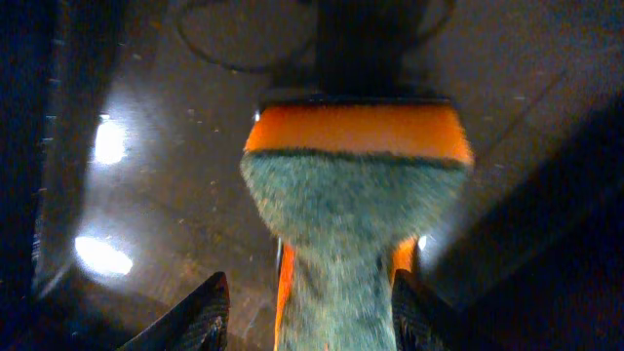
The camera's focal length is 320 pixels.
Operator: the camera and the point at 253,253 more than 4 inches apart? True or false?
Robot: true
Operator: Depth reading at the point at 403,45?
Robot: I'd estimate 3.5 inches.
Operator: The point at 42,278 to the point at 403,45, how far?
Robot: 7.6 inches
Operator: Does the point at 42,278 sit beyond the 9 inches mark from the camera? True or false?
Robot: false
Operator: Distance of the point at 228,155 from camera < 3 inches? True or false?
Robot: false
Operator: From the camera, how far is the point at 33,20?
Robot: The camera is 3.4 inches from the point at 33,20.
